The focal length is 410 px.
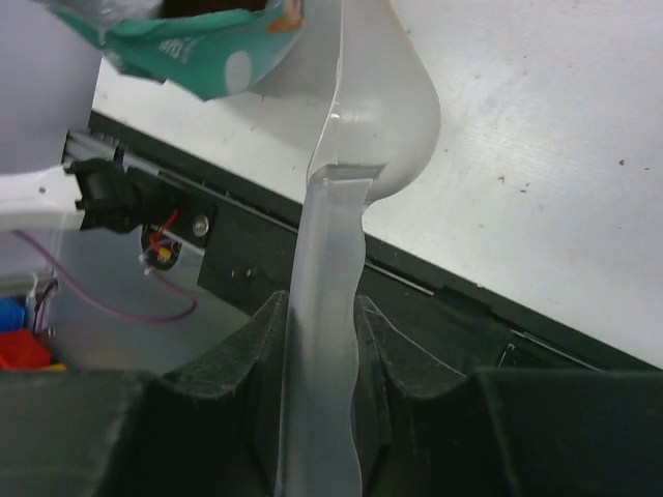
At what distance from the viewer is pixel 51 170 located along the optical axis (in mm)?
470

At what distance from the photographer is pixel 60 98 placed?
0.70 m

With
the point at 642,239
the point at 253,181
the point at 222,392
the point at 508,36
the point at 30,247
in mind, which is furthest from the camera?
the point at 30,247

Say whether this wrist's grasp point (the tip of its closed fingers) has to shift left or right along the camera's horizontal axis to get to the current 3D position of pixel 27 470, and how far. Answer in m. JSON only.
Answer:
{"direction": "left", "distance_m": 0.018}

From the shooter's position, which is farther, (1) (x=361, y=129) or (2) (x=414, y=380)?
(1) (x=361, y=129)

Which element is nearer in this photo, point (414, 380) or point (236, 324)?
point (414, 380)

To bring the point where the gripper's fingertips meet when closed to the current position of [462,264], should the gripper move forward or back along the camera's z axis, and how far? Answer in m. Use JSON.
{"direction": "forward", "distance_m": 0.275}

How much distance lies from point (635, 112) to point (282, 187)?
37.2 centimetres

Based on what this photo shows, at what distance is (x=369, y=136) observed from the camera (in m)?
0.15

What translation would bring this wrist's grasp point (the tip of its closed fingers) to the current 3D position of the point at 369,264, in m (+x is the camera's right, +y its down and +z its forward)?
(0.049, 0.002, 0.324)

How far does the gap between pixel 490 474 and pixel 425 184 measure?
42.3 cm

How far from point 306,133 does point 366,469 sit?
0.46 meters

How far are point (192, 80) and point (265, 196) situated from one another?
0.25 metres

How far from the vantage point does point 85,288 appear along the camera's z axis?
0.73 metres

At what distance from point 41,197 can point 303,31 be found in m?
0.36

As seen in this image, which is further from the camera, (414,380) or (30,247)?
(30,247)

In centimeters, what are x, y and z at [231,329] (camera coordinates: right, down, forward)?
(-13.8, 11.7, 57.5)

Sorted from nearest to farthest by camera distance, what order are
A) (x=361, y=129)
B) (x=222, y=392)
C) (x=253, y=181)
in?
(x=222, y=392) < (x=361, y=129) < (x=253, y=181)

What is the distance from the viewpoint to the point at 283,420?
0.381 ft

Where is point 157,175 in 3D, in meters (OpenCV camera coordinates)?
(-0.264, -0.110, 0.626)

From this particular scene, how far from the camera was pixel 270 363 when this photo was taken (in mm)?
89

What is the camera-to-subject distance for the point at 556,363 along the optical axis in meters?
0.39

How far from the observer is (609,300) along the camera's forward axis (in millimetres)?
364

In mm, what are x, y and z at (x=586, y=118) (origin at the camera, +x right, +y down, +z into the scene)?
(233, -116, 364)

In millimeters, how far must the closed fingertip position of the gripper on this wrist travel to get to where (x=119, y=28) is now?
214

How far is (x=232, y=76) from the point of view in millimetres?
316

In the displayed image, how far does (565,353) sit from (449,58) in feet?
1.03
